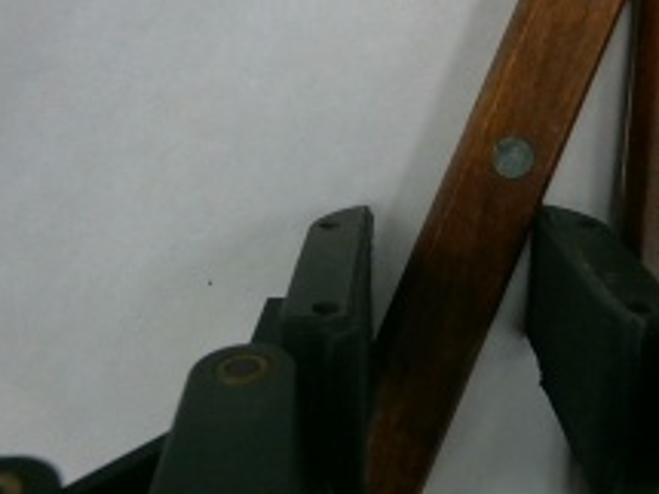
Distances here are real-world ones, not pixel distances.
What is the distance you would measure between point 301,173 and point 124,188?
2.9 centimetres

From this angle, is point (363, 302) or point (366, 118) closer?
point (363, 302)

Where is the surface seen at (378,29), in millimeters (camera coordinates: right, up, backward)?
(8, 34, -102)

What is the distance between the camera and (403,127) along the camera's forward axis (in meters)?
0.104

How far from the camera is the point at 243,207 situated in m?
0.109

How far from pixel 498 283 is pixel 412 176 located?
24 mm

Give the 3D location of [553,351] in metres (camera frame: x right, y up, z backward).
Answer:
(0.029, -0.013, -0.084)

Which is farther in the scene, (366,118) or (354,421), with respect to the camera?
(366,118)

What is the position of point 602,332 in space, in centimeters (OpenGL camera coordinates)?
(2.9, -0.9, -7.0)

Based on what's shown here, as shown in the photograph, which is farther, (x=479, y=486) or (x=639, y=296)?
(x=479, y=486)

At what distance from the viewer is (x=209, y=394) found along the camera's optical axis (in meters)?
0.066

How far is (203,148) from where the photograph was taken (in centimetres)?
10.8

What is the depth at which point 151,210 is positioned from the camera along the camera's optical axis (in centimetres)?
11.1

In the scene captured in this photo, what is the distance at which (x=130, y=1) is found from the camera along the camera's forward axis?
4.13 inches

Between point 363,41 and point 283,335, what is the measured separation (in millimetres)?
53

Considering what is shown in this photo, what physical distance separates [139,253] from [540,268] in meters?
0.064

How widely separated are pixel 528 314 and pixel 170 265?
0.059m

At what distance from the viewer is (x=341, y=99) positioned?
0.343ft

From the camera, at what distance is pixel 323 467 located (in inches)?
2.85

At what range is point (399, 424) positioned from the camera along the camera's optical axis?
0.098m
